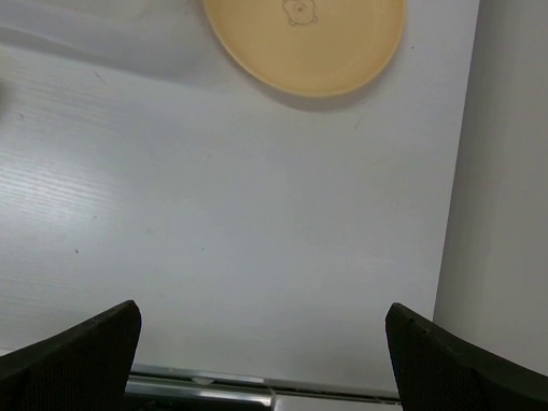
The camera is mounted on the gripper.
the plate located at (305,43) from gripper fingertips ... 33.9cm
